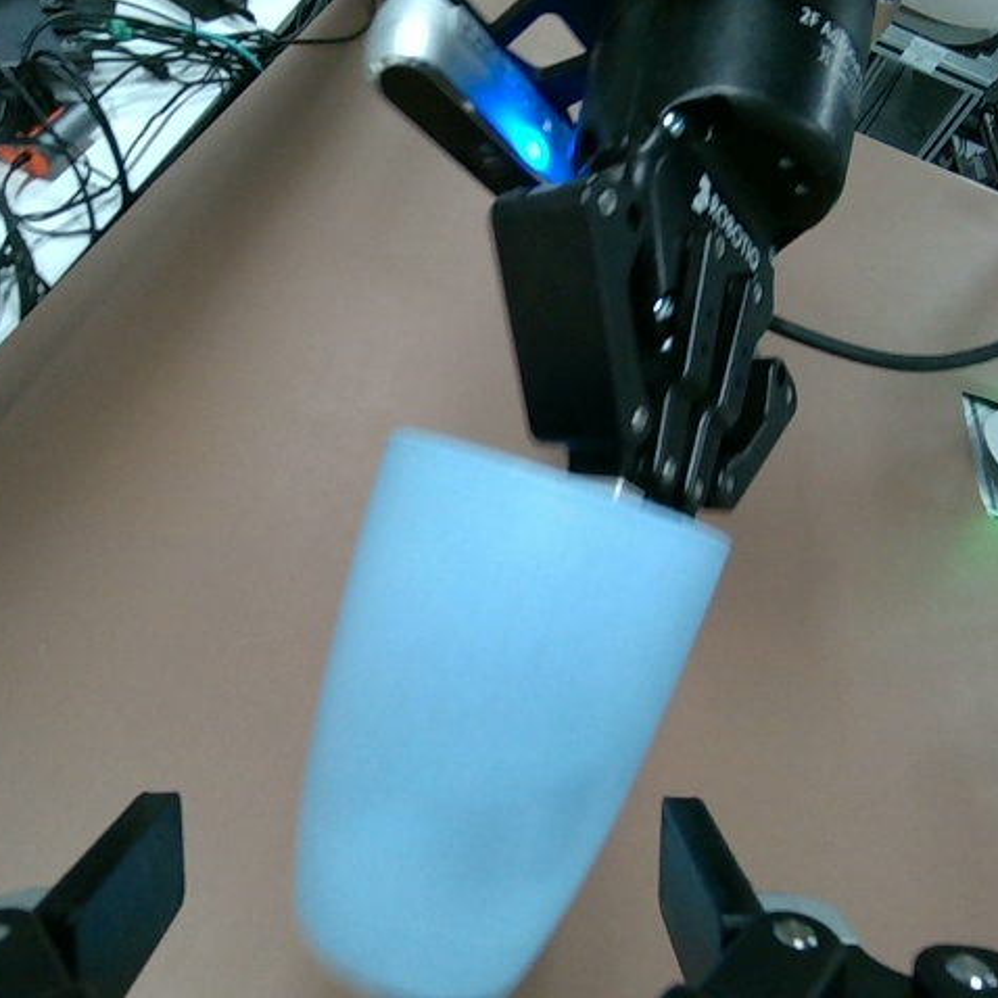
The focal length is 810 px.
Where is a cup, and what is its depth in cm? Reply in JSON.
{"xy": [502, 771], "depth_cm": 16.2}
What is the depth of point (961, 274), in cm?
112.2
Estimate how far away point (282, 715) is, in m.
0.534
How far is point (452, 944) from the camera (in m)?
0.175
